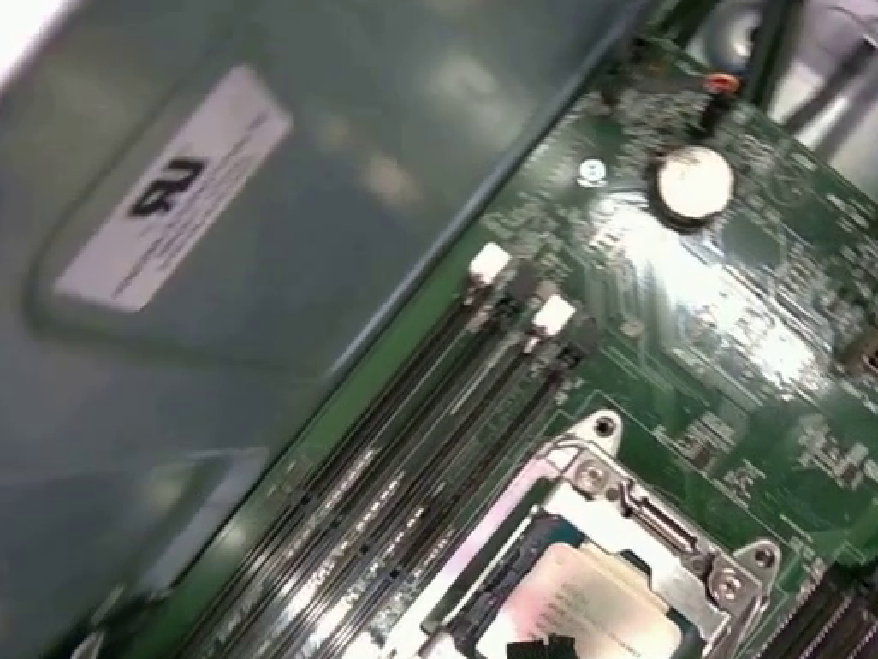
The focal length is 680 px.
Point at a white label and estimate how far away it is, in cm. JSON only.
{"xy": [226, 139], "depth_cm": 7.4}
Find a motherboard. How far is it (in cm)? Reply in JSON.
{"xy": [695, 420], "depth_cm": 18.5}
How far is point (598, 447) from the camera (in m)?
0.180
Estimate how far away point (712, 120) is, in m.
0.183
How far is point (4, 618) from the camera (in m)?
0.115
